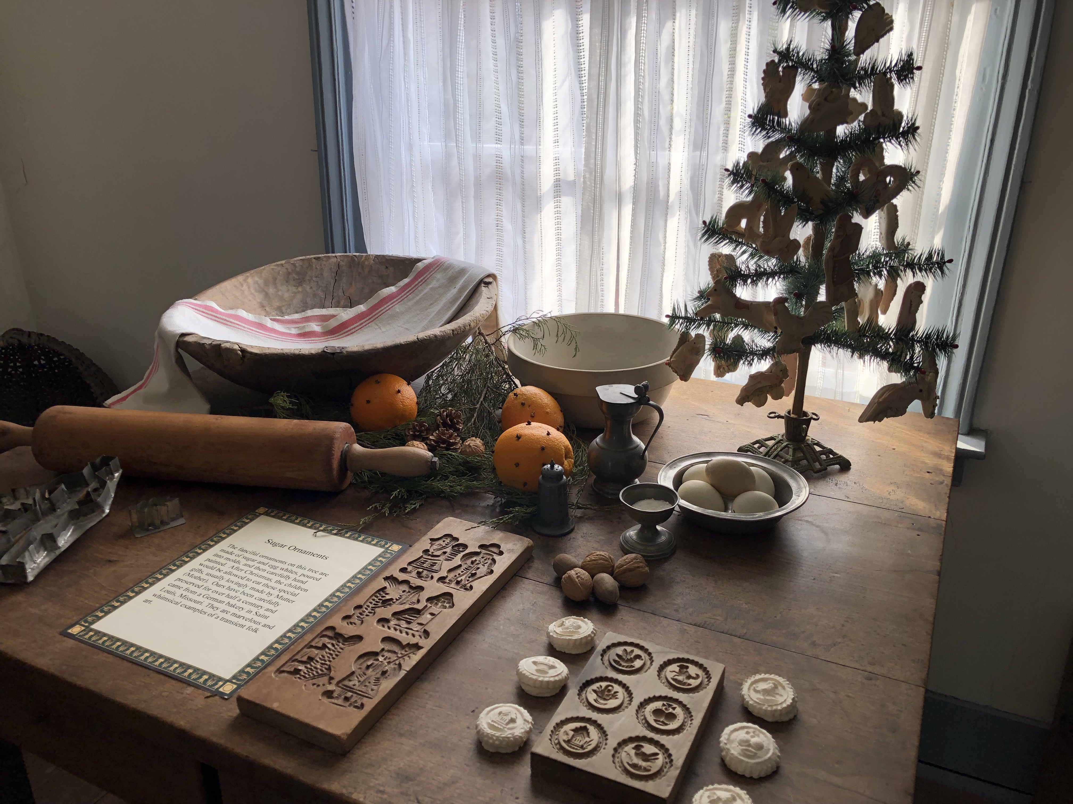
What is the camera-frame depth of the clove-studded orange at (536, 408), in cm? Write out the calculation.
Edge pixels: (501, 412), (562, 412)
Physical span across the line of sight ≈ 8.7 cm
Span in the image = 562 - 501 = 61 px
Focal length ≈ 760 px
Distance from the camera = focal length × physical span / span in the image = 760 × 8.7 / 61 = 108.4 cm
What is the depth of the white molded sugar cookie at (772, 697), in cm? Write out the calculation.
Edge pixels: (742, 696), (796, 696)
Physical span across the line of sight ≈ 4.5 cm
Span in the image = 796 - 742 = 54 px
Distance from the camera = focal length × physical span / span in the image = 760 × 4.5 / 54 = 63.3 cm
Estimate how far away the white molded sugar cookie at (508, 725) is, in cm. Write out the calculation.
Edge pixels: (476, 727), (532, 727)
Physical span across the line of sight ≈ 4.5 cm
Span in the image = 532 - 476 = 56 px
Distance from the camera = focal length × physical span / span in the image = 760 × 4.5 / 56 = 61.1 cm
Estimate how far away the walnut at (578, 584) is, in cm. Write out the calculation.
Edge pixels: (576, 567), (576, 601)
Physical span across the line of sight ≈ 3.5 cm
Span in the image = 601 - 567 = 34 px
Distance from the camera = focal length × physical span / span in the image = 760 × 3.5 / 34 = 78.2 cm
